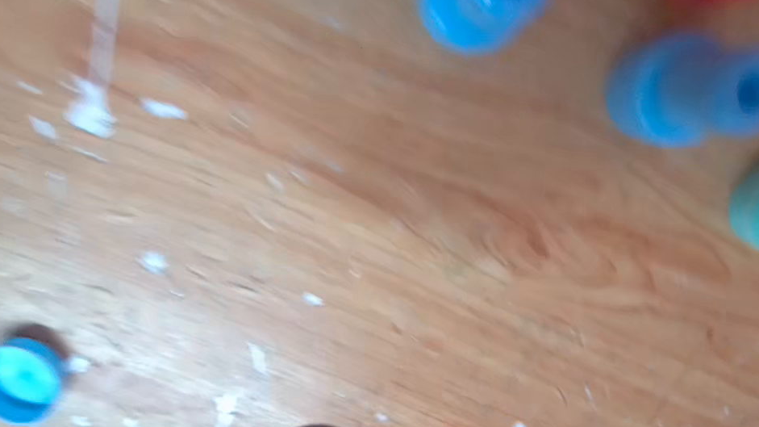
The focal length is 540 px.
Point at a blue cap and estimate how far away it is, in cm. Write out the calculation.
Position in the image: (18, 379)
Edges: (0, 418), (38, 341)
Span in pixels = sqrt((38 - 0)**2 + (418 - 341)**2) = 86 px
Physical span ~ 2.7 cm
Distance from the camera = focal length * physical span / span in pixels = 540 * 2.7 / 86 = 17.0 cm
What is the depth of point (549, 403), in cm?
18.7
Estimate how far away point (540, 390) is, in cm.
18.5
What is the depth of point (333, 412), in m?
0.186
